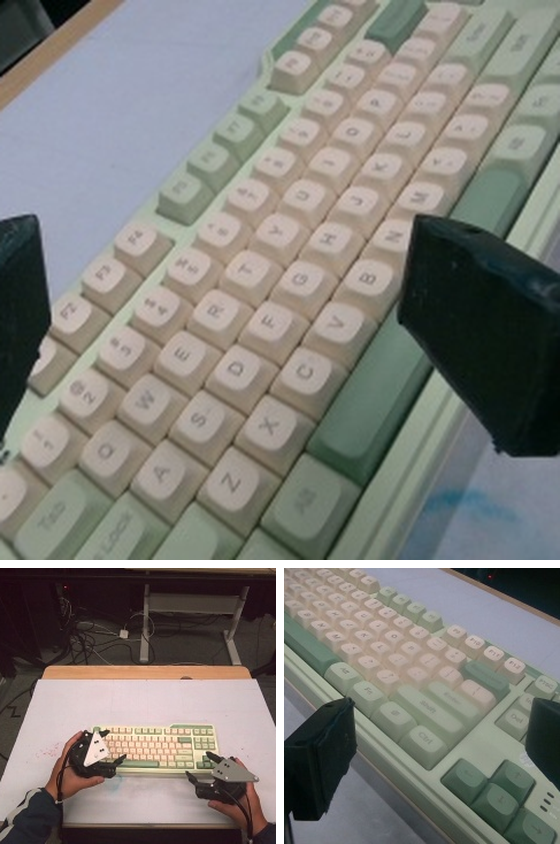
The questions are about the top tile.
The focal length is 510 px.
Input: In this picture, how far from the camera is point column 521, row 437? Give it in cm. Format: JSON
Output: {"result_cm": 9.0}
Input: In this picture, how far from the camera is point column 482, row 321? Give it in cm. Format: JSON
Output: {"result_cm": 9.8}
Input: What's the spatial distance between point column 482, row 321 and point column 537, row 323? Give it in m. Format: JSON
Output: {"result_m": 0.013}
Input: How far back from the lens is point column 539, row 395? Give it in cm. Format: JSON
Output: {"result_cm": 8.7}
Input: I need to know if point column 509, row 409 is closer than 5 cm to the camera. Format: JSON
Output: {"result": false}
